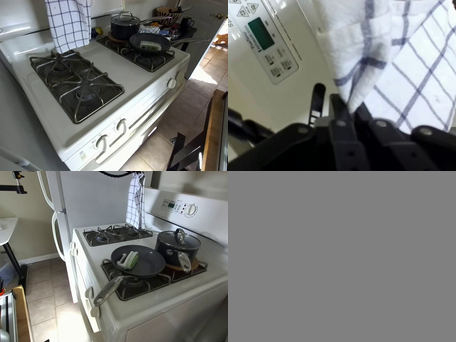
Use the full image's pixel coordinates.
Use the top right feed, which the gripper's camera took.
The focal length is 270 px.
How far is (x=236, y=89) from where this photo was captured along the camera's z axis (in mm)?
353

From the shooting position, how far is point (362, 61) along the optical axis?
16.3 centimetres

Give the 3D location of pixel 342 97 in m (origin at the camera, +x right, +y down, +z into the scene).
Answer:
(0.000, 0.007, 0.161)

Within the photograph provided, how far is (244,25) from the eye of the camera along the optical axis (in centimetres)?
36.0

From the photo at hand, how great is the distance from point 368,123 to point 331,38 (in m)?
0.052

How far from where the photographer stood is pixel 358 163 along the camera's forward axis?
0.095 m

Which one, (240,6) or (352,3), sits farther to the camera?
(240,6)

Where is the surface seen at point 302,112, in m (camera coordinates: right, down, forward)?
(-0.062, 0.043, 0.417)

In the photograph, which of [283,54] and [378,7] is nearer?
[378,7]

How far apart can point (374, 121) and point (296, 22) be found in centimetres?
31.8

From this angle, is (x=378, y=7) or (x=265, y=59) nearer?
(x=378, y=7)

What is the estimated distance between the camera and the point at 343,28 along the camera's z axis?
0.152m

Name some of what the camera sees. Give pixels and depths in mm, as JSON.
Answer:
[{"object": "control panel", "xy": [265, 32], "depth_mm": 379}]

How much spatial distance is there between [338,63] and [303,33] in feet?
0.934

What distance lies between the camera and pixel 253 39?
0.368 metres

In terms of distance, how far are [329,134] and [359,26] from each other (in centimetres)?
6.6

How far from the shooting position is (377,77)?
16.8 centimetres

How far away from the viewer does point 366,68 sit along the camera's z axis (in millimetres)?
165
